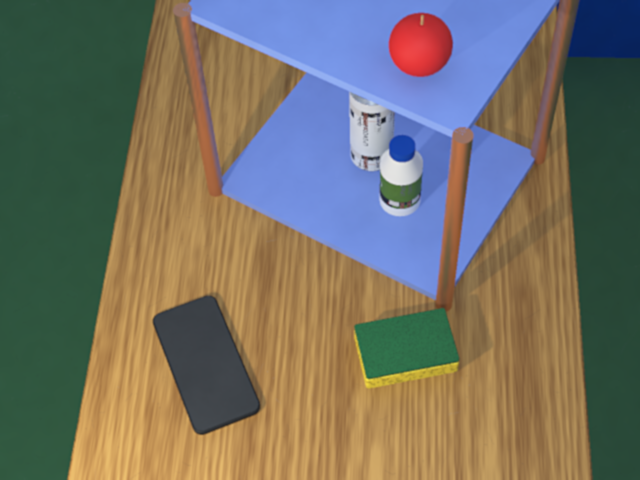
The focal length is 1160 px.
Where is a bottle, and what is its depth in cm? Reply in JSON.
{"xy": [401, 177], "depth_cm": 132.0}
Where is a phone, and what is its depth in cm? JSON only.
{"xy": [206, 365], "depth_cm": 128.5}
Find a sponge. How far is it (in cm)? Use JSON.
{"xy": [406, 348], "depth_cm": 126.5}
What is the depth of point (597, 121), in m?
2.635
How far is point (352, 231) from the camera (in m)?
1.374
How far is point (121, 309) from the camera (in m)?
1.338
